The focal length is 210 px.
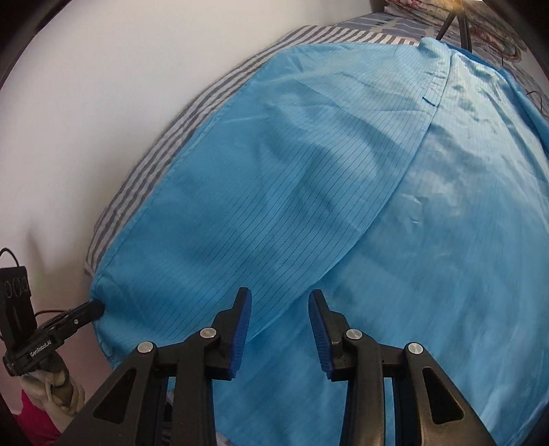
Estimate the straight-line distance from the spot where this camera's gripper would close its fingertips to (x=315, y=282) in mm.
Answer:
27

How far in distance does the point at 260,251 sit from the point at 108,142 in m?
0.38

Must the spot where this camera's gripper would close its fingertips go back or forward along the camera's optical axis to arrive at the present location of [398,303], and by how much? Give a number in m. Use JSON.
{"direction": "back", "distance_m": 0.023}

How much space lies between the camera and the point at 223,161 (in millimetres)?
207

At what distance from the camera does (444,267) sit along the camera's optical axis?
10.2cm

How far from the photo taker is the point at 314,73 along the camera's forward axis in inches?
8.93

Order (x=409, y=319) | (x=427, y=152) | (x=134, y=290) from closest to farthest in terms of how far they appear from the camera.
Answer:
(x=409, y=319) → (x=427, y=152) → (x=134, y=290)

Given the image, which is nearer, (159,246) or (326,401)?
(326,401)

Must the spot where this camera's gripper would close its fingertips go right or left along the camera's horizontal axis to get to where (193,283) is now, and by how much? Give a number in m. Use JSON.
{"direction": "left", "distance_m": 0.068}

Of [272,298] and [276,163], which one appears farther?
[276,163]

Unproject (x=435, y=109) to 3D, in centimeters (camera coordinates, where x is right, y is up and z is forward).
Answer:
(16.9, 13.5, 14.4)

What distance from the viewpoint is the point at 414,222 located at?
12.0cm

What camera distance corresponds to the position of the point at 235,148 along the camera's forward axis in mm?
209

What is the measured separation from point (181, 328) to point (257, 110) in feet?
0.81

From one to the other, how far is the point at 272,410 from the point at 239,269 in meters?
0.11

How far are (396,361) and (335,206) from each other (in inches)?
4.36

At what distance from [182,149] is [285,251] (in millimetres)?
199

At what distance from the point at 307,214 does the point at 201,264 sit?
0.09 m

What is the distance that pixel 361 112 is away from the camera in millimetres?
172

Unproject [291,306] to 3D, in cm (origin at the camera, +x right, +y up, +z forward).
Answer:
(1.1, -4.5, 13.5)

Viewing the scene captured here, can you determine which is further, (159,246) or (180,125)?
(180,125)

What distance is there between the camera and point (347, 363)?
6.3cm

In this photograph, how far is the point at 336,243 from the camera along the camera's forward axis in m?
0.14

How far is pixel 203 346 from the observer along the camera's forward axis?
0.07 metres

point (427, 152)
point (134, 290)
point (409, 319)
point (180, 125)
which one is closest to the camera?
point (409, 319)

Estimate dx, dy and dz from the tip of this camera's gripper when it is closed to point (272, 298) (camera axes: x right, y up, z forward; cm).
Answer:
(-0.3, -0.4, 1.1)

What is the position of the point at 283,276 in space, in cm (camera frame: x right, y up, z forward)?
(0.6, -2.6, 14.4)
